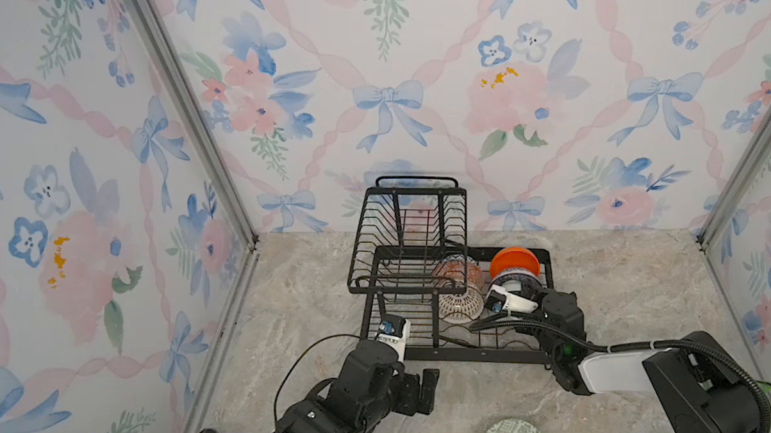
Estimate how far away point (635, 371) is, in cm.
62.9
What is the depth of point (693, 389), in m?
0.543
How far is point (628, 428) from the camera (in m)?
0.913
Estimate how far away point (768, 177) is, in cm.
105.4
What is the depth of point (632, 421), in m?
0.921
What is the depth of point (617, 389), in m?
0.683
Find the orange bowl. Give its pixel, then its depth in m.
(511, 258), 1.073 m
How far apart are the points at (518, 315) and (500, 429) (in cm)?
20.9
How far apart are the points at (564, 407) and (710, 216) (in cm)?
66.2
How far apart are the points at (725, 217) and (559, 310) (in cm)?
67.9
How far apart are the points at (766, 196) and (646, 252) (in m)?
0.275
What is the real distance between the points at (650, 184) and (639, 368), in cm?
71.7
